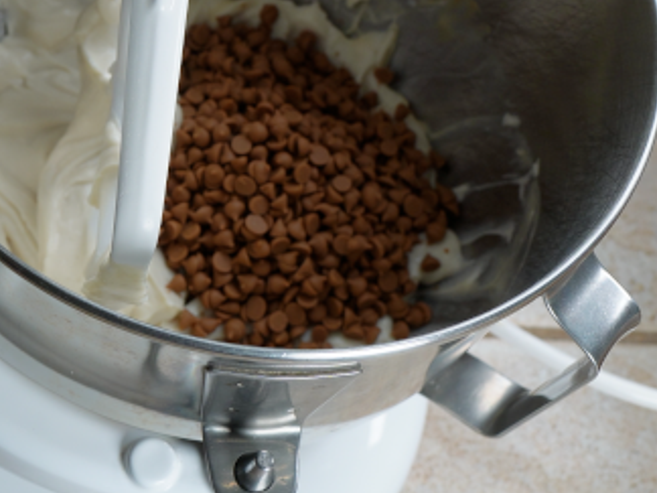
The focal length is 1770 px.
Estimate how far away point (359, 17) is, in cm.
64.8
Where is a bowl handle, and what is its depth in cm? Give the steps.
Pixel: (518, 402)
Opposite edges: (453, 414), (627, 295)
Apparent span = √((627 − 453)² + (414 − 295)²) = 211 px
Actual span ≈ 5.8 cm
Depth = focal length × actual span / apparent span = 1770 × 5.8 / 211 = 48.7 cm
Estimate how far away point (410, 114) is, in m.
0.645
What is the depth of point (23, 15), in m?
0.624
